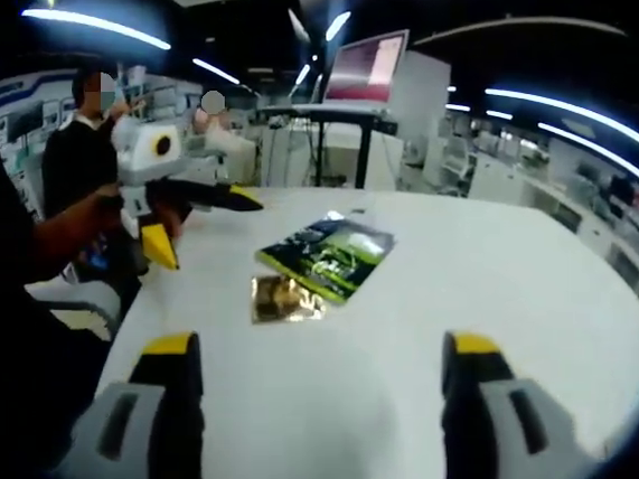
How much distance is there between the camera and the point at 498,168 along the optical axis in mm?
2015

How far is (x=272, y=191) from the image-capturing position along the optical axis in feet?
1.494

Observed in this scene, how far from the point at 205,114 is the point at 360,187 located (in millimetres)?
1921

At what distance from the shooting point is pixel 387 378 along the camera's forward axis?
0.479 feet

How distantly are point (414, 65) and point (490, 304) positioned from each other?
4.864 metres

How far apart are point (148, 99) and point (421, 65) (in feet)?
19.236

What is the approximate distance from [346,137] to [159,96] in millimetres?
4951

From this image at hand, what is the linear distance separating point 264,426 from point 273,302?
11.4 centimetres

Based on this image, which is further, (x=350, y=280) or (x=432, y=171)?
(x=432, y=171)

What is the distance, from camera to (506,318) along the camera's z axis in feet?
0.643

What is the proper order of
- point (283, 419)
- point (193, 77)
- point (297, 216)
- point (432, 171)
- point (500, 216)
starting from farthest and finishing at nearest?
point (193, 77), point (432, 171), point (500, 216), point (297, 216), point (283, 419)

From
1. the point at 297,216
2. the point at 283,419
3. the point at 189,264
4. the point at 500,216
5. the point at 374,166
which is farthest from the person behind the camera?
the point at 374,166

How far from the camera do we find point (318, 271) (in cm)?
24.8

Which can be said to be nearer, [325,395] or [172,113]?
[325,395]

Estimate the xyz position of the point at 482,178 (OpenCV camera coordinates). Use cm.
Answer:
(197.4, -72.7, 227.3)

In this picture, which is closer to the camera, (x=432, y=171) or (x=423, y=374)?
(x=423, y=374)

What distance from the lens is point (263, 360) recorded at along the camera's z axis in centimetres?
15.4

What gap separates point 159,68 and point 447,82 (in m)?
6.231

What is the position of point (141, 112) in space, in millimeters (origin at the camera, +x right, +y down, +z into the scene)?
(-4009, -2816, 3548)

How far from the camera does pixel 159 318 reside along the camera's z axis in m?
0.167

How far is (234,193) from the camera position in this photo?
268 millimetres

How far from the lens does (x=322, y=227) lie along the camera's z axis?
336 millimetres

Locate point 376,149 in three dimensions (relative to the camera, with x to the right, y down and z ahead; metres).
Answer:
(0.490, -0.773, 1.876)
